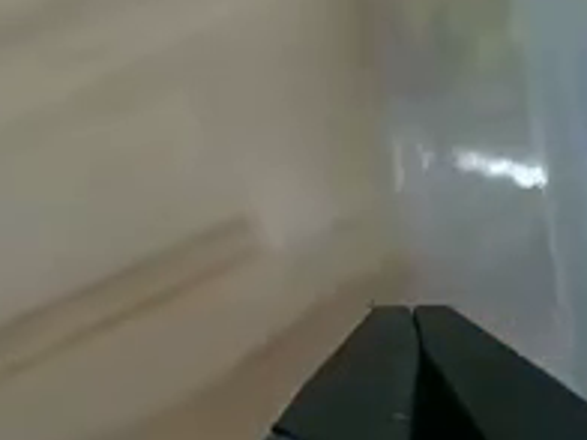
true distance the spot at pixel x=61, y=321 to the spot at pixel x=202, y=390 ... 3.6 cm
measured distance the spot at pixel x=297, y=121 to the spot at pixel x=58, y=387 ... 8.3 cm
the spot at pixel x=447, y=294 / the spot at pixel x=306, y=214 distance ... 4.0 cm
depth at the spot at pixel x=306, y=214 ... 23.5 cm
